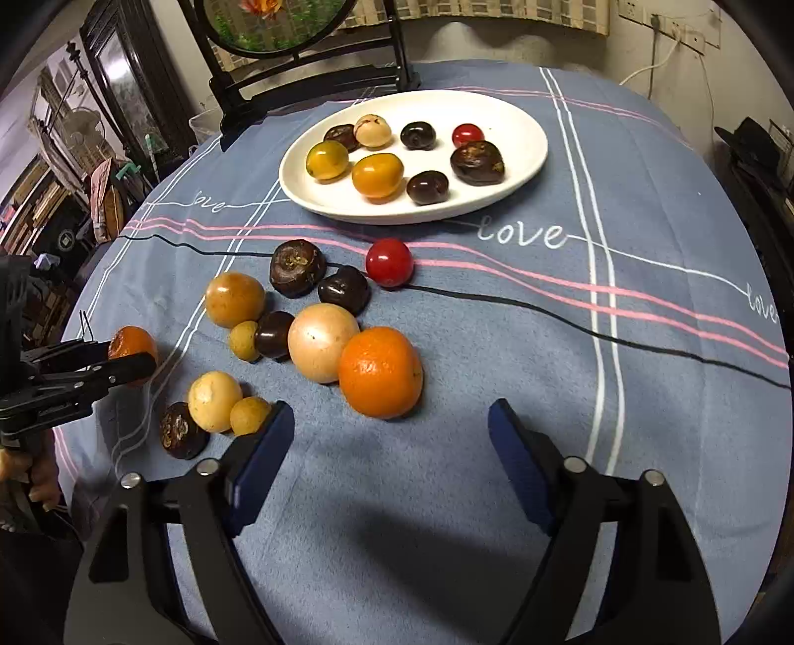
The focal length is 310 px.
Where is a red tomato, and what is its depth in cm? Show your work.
Location: (390, 262)
Edge pixels: (371, 247), (409, 279)
Apparent size = √((409 - 371)² + (279 - 247)²) = 50 px
Actual size ≈ 3.2 cm
Depth = focal length × actual size / apparent size = 310 × 3.2 / 50 = 19.8 cm
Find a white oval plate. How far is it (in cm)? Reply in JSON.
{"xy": [521, 134], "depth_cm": 23.6}
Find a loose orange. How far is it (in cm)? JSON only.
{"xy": [380, 372], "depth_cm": 13.3}
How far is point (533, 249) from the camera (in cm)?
19.0
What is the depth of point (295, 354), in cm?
16.2
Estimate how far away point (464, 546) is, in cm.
11.3
